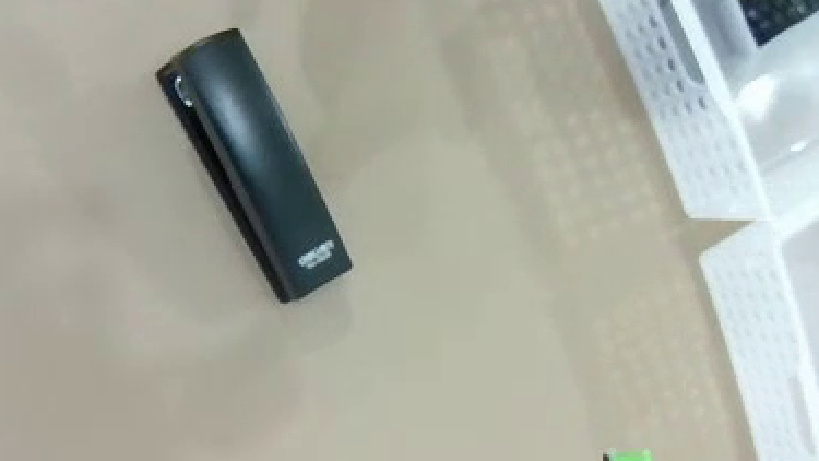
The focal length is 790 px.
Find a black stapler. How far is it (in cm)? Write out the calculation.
Pixel: (217, 90)
Opposite edges: (192, 44), (321, 285)
Span in pixels = √((321 − 192)² + (285 − 44)²) = 273 px
True span ≈ 11.0 cm
Distance = focal length × true span / span in pixels = 790 × 11.0 / 273 = 31.8 cm
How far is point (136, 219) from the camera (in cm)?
34.5
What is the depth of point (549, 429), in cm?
39.0
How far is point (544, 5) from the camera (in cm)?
39.8
